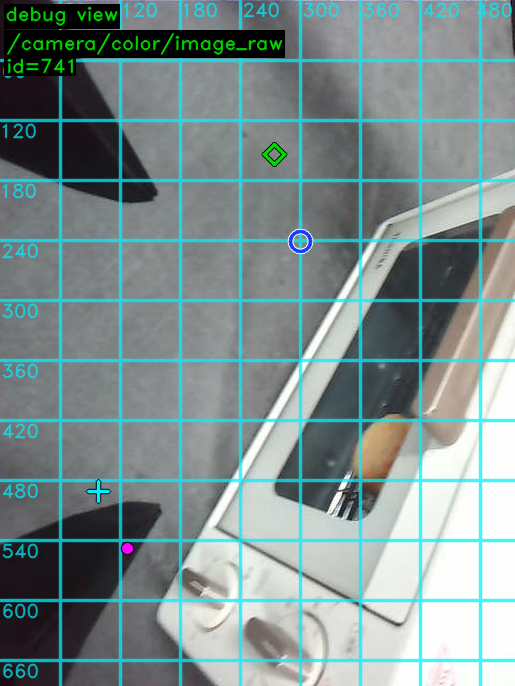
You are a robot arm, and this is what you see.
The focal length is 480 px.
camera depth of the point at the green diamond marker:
413 mm.
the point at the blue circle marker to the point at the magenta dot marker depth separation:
321 mm.
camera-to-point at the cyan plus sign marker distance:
321 mm.
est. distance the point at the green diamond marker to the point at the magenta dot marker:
378 mm.
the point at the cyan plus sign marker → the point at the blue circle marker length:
258 mm.
